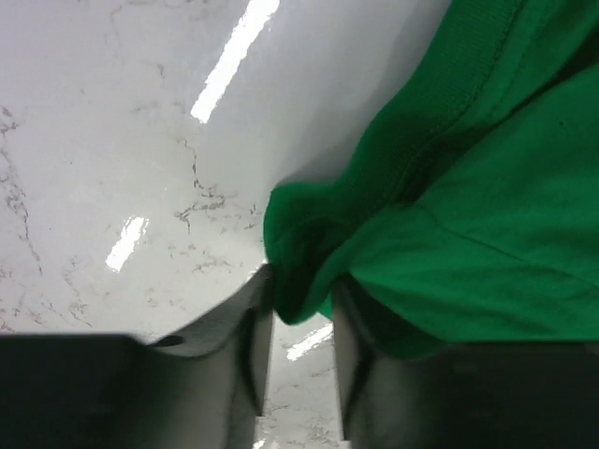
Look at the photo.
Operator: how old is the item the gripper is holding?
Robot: The photo doesn't show how old it is.
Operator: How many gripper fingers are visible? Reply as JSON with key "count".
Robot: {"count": 2}
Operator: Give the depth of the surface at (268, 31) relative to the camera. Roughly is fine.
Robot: 11 cm
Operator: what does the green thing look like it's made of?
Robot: soft fabric
